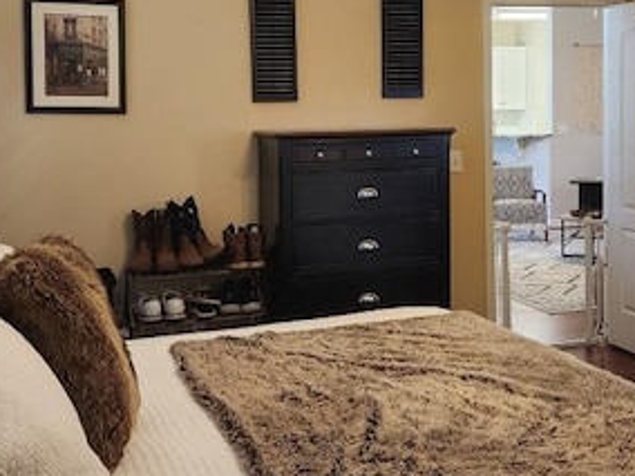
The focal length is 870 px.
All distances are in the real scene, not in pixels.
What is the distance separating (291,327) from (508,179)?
7.23m

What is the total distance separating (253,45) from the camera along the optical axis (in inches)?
167

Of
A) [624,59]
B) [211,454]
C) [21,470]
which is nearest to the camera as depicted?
[21,470]

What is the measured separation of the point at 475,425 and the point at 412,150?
2.25 meters

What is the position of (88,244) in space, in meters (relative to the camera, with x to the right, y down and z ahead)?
(-1.06, 0.02, 4.13)

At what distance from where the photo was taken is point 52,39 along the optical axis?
3.97m

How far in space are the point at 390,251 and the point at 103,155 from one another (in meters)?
1.41

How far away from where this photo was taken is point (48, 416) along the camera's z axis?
4.85 feet

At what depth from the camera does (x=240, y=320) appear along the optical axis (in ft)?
13.4

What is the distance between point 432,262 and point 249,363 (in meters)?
1.83

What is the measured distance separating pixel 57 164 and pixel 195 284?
84 cm

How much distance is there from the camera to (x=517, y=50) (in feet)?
33.9

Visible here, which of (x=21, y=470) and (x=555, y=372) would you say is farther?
(x=555, y=372)

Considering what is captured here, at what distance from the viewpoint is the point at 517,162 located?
33.1 ft

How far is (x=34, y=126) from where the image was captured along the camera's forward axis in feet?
13.2

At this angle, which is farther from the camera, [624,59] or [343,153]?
[624,59]

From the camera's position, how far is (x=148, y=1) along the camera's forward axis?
4083mm

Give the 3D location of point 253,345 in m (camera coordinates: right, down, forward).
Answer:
(-0.19, 0.32, 2.73)

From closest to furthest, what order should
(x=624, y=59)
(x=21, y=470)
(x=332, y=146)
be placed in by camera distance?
(x=21, y=470), (x=332, y=146), (x=624, y=59)

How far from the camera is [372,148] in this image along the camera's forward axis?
4037 mm

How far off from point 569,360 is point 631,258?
8.41ft

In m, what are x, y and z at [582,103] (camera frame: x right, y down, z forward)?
(2.96, -1.50, 9.53)

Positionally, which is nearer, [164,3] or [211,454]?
[211,454]
